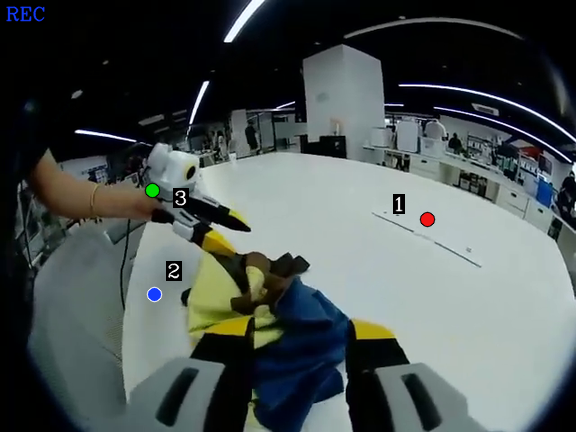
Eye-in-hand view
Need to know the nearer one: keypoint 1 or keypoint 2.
keypoint 2
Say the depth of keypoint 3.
8.4 inches
